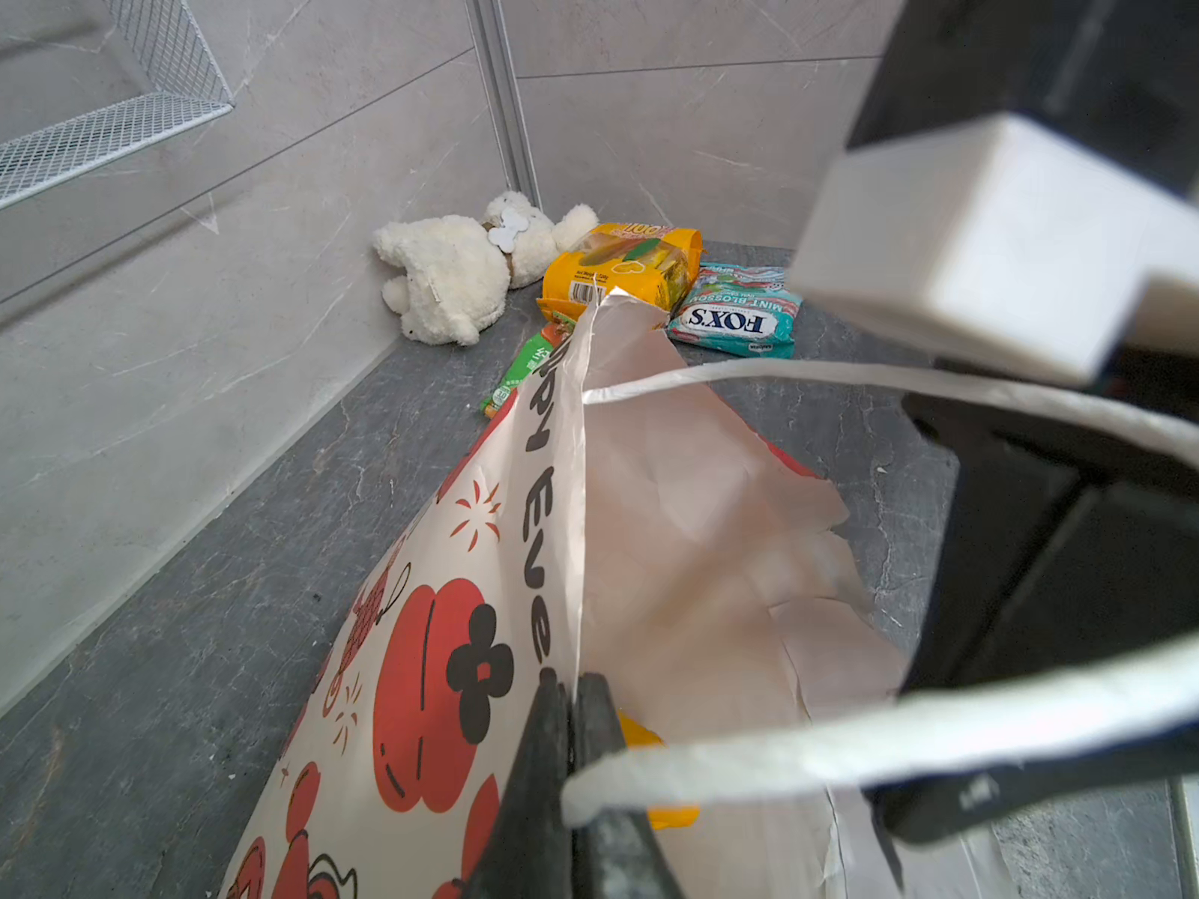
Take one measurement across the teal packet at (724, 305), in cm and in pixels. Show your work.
True span ≈ 11.5 cm
Edge pixels: (684, 299), (795, 316)
Apparent span = √((795 - 684)² + (316 - 299)²) = 112 px
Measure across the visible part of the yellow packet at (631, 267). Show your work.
True span ≈ 18.0 cm
Edge pixels: (544, 279), (699, 259)
Apparent span = √((699 - 544)² + (279 - 259)²) = 156 px
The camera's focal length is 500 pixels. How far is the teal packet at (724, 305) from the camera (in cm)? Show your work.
Distance from the camera = focal length · true span / apparent span = 500 · 11.5 / 112 = 51.3 cm
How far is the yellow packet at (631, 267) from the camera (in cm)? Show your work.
Distance from the camera = focal length · true span / apparent span = 500 · 18.0 / 156 = 57.7 cm
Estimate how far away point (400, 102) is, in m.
0.618
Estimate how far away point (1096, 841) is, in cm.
24.8
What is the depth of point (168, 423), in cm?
47.9
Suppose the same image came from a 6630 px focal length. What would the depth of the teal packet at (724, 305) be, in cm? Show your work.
Distance from the camera = focal length · true span / apparent span = 6630 · 11.5 / 112 = 680.8 cm
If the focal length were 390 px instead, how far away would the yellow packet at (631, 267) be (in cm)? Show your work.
Distance from the camera = focal length · true span / apparent span = 390 · 18.0 / 156 = 45.0 cm
